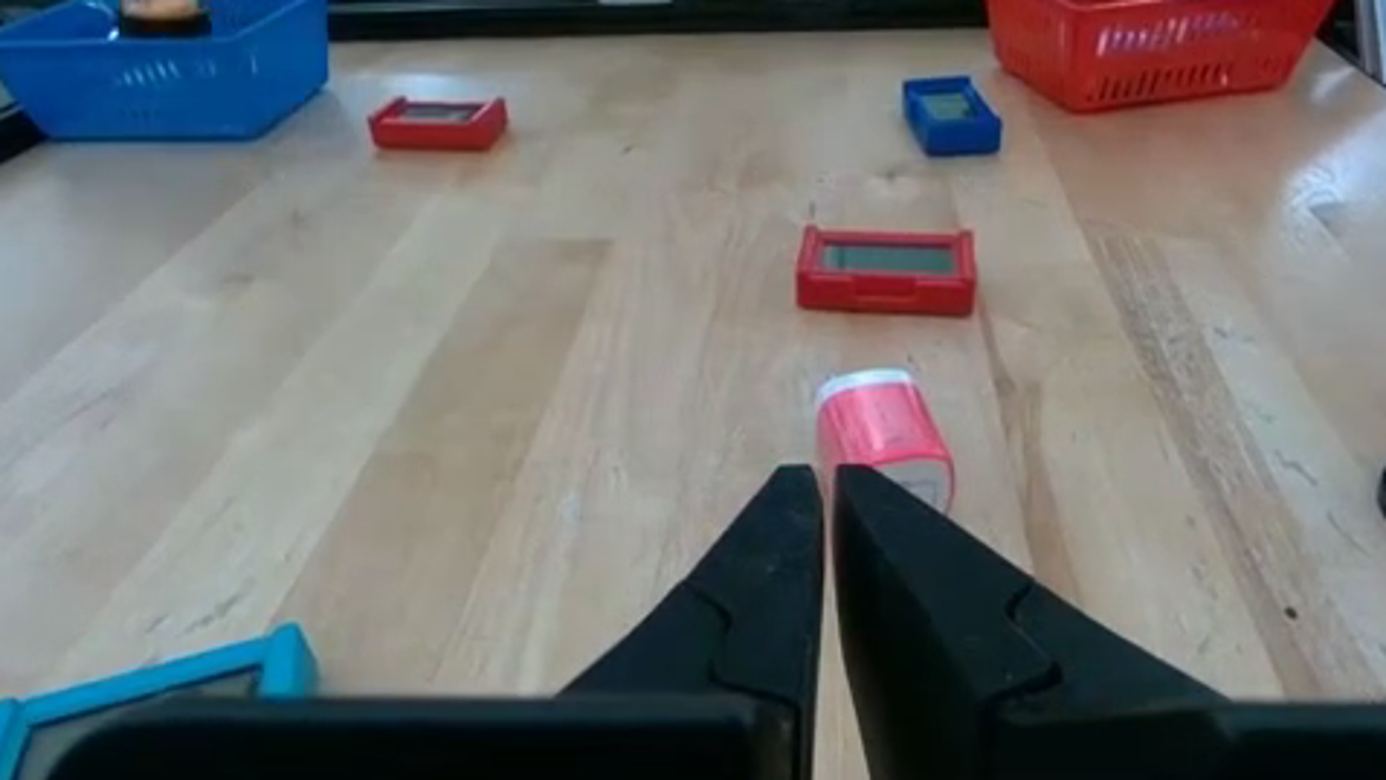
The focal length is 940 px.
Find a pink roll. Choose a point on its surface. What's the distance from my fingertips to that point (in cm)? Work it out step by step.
Where the fingertips would meet: at (816, 496), depth ≈ 11.0 cm
Pink roll: at (882, 427), depth ≈ 23.5 cm
Forward = object depth − fingertip depth = 23.5 − 11.0 = 12.5 cm
Right of the fingertips ≈ 2.8 cm
Down from the fingertips ≈ 0.5 cm
Distance = √(forward² + right² + down²) = √(12.5² + 2.8² + 0.5²) = 12.8 cm
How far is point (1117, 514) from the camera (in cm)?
24.5
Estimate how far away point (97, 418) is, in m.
0.30
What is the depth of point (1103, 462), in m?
0.26
